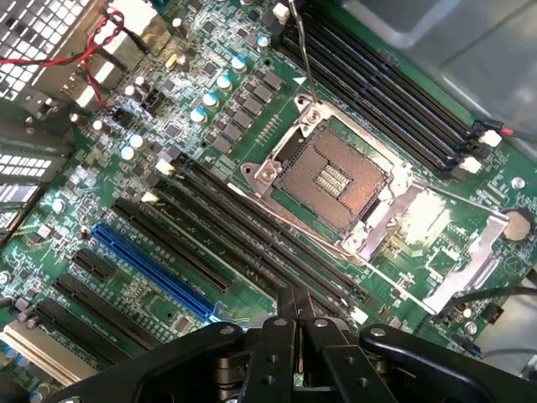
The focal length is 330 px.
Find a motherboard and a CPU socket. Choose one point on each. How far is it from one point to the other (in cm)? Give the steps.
Motherboard: pixel (210, 109), depth ≈ 21.3 cm
CPU socket: pixel (331, 176), depth ≈ 21.5 cm
Gap across the image ≈ 9.0 cm
Depth gap = 21.5 − 21.3 = 0.2 cm
Total distance = √(gap across the image² + depth gap²) = √(9.0² + 0.2²) = 9.0 cm
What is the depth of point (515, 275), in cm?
21.8
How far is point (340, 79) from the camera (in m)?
0.213
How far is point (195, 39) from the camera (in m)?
0.212
